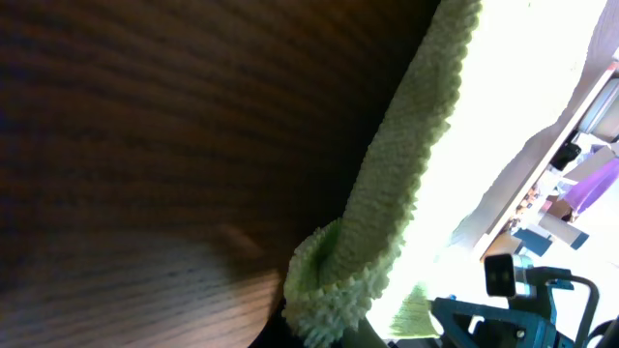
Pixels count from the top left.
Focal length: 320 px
the depth at the hem at [324, 295]?
A) 94 millimetres
B) 132 millimetres
C) 47 millimetres
D) 66 millimetres
Answer: D) 66 millimetres
Does pixel [398, 45] lie beyond 33 millimetres of the camera?
A) Yes
B) No
Answer: A) Yes
Any idea how far pixel [560, 214] is from the hem at [324, 295]?
A) 1904 millimetres
B) 1123 millimetres
Answer: A) 1904 millimetres
how far away is pixel [477, 57] from the camera in this shot
A) 155 millimetres
B) 74 millimetres
C) 326 millimetres
D) 35 millimetres
Answer: B) 74 millimetres
closer to camera: pixel [493, 289] or pixel [144, 300]?
A) pixel [144, 300]
B) pixel [493, 289]
Answer: A) pixel [144, 300]
